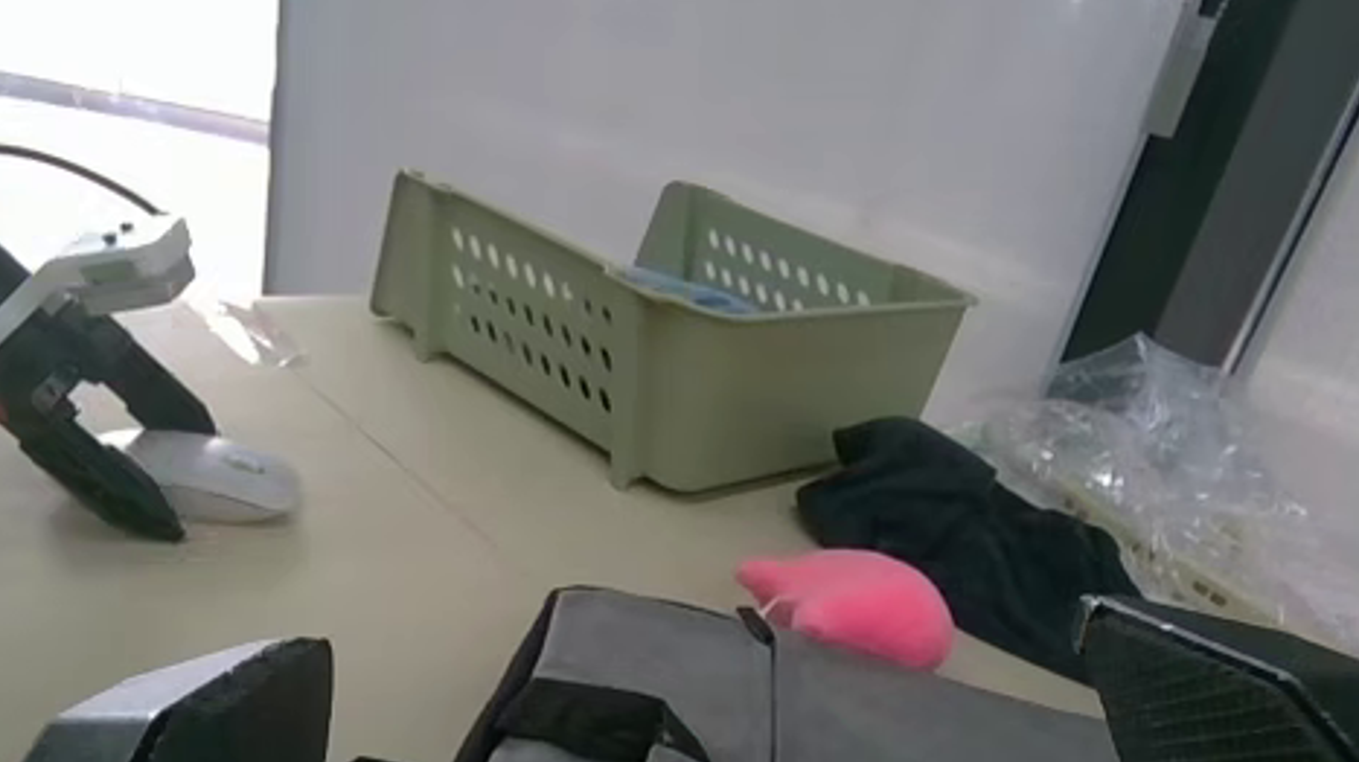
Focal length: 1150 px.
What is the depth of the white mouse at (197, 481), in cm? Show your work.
Real span ≈ 4.2 cm
Endpoints: (192, 520), (204, 436)
Apparent span = sqrt((204 - 192)^2 + (520 - 436)^2) = 85 px
Depth = focal length * real span / apparent span = 1150 * 4.2 / 85 = 56.8 cm
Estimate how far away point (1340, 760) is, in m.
0.068
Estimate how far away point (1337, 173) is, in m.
0.838
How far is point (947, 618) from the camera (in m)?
0.507
